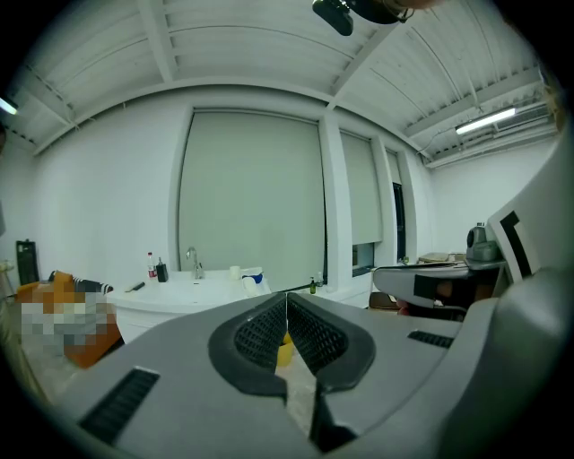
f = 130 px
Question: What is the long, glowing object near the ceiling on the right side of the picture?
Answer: A fluorescent-style light

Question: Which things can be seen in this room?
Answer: In view are a gripper, a faucet, a white counter, bottles, large covered windows, ceiling beams and a ceiling light.

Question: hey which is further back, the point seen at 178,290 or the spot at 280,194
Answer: the spot at 280,194

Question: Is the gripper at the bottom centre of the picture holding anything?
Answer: No, it doesn't appear to be holding anything.

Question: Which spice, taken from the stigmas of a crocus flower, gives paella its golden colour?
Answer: Saffron

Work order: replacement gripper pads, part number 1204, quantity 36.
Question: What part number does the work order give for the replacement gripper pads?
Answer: The part number is 1204.

